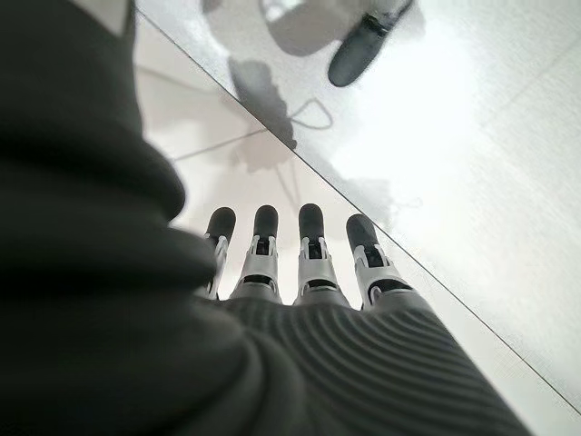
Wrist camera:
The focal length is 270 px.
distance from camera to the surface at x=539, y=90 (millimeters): 441
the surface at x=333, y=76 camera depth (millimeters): 505
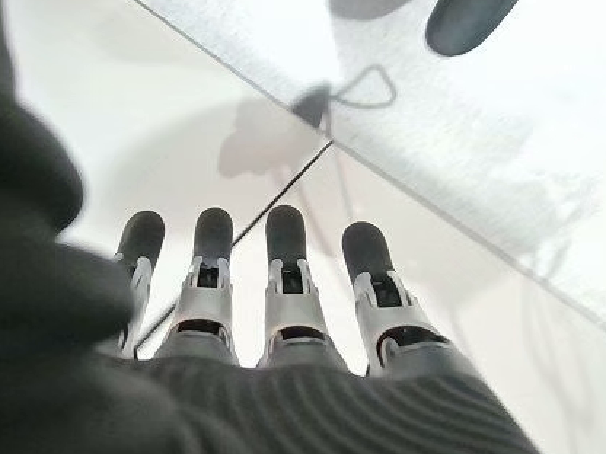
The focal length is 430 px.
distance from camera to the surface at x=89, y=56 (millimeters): 355
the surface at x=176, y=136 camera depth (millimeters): 337
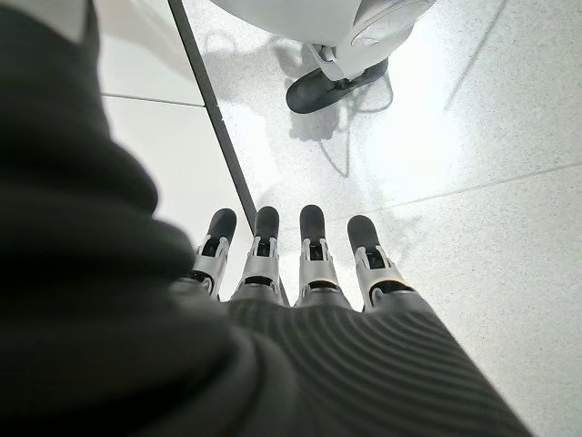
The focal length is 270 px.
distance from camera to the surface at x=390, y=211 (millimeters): 534
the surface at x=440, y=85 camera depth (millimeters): 452
